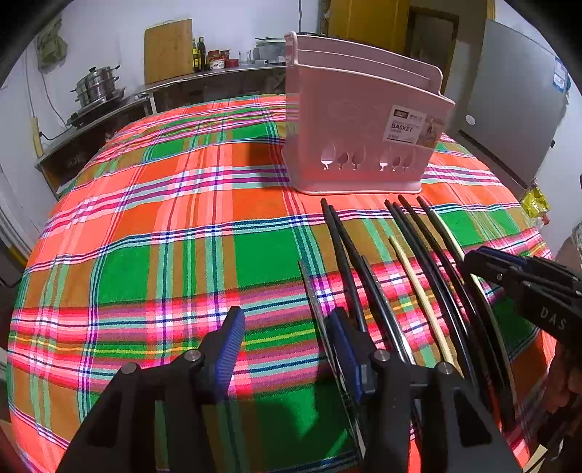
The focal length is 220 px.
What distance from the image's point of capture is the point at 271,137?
0.804 ft

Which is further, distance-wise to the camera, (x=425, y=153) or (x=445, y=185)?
(x=445, y=185)

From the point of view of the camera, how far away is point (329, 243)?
0.513 feet

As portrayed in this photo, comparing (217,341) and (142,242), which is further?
(142,242)

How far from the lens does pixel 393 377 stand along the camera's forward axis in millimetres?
60

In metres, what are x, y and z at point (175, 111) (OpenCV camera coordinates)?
(-0.259, -0.328, 0.388)

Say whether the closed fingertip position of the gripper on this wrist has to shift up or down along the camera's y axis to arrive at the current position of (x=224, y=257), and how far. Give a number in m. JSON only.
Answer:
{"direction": "up", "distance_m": 0.033}

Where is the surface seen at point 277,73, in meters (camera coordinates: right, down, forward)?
(-0.079, -1.279, 1.199)

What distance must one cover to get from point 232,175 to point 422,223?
0.18 meters

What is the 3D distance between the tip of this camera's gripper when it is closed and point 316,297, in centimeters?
1.9

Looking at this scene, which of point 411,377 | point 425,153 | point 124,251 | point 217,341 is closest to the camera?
point 411,377

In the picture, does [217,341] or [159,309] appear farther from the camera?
[159,309]

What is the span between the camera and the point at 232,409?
0.09 m

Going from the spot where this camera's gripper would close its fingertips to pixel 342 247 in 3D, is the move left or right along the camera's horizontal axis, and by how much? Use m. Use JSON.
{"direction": "right", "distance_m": 0.038}

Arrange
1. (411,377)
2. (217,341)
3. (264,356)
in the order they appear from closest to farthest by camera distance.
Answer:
(411,377)
(217,341)
(264,356)

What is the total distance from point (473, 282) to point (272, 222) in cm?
17.5

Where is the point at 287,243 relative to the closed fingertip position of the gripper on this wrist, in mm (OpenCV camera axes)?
(-1, -42, 24)

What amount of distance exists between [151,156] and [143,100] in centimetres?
93.1

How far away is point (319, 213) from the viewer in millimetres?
174

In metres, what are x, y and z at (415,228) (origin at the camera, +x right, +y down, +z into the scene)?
(0.110, -0.023, 0.170)

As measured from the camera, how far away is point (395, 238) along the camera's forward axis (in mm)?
165

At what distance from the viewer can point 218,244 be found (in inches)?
5.93

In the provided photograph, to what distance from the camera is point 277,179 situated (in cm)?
20.0

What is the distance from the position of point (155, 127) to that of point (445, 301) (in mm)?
465

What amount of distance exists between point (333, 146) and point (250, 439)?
0.663 feet

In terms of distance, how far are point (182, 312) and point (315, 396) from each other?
9.0cm

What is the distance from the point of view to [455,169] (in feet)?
0.81
